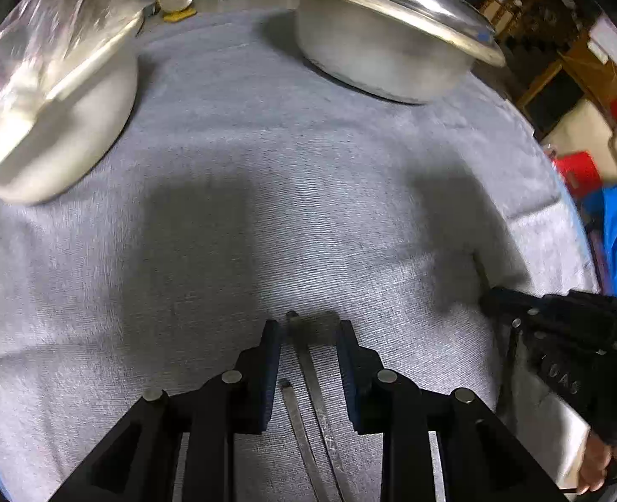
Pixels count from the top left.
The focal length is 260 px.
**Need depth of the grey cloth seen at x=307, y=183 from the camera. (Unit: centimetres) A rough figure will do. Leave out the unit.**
16

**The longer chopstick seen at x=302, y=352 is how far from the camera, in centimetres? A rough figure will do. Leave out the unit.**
13

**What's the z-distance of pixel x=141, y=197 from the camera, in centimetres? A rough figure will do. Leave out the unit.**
14

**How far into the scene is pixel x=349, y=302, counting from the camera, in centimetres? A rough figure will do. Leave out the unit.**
14

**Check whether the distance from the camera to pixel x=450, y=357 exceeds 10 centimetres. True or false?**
true

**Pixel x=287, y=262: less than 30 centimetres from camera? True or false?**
true

